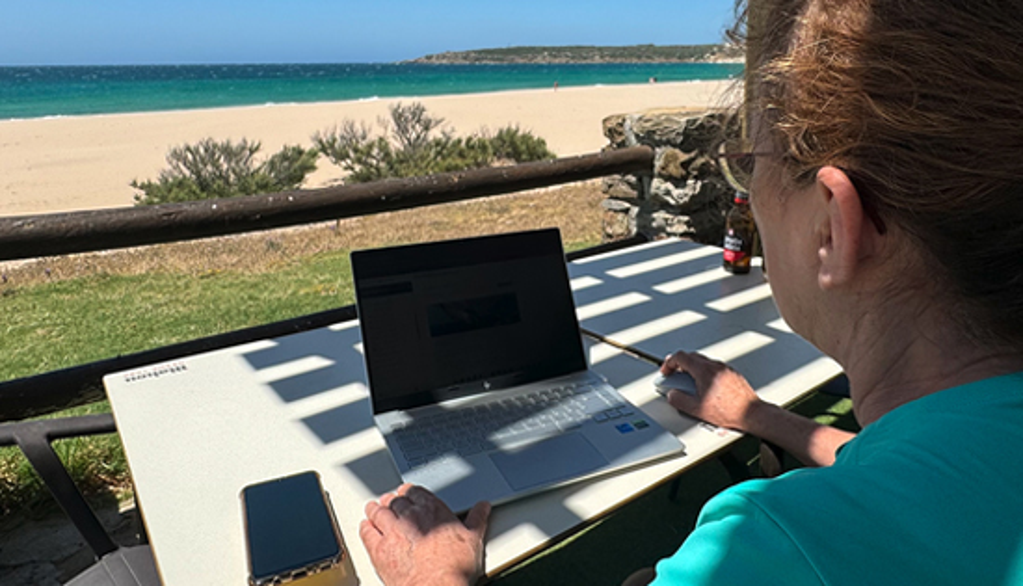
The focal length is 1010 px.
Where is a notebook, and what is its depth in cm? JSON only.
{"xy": [490, 371], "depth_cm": 152.9}
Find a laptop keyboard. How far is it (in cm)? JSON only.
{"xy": [506, 423], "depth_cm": 145.6}
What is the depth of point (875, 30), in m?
0.951
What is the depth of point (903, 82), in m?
0.935
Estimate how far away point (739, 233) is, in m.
2.133
